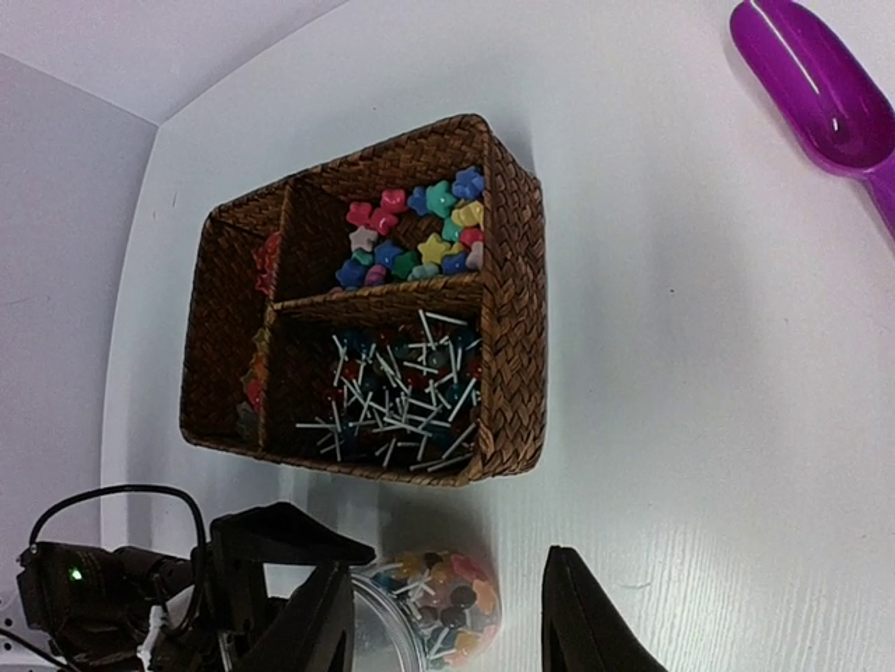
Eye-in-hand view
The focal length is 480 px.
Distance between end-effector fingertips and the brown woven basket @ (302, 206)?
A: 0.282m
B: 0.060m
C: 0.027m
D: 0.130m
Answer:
A
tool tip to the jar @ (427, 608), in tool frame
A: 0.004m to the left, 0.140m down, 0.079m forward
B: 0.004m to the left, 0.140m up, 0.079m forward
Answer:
A
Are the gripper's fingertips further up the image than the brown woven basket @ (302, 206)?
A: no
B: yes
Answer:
A
